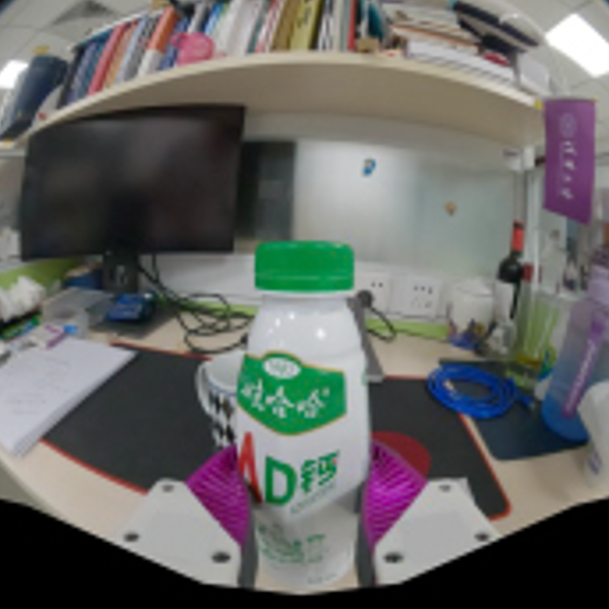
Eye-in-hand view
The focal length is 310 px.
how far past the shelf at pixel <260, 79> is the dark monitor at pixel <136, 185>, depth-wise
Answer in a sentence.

The camera's distance to the dark monitor at pixel <136, 185> is greater than its distance to the shelf at pixel <260, 79> by 4.9 inches.

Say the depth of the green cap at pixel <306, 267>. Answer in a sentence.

Measured from the camera, the green cap at pixel <306, 267> is 3.8 inches away.

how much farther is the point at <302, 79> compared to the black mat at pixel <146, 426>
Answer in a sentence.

Along the optical axis, the point at <302, 79> is offset behind the black mat at pixel <146, 426> by 4.7 inches.

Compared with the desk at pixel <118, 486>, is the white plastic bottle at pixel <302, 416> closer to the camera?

yes

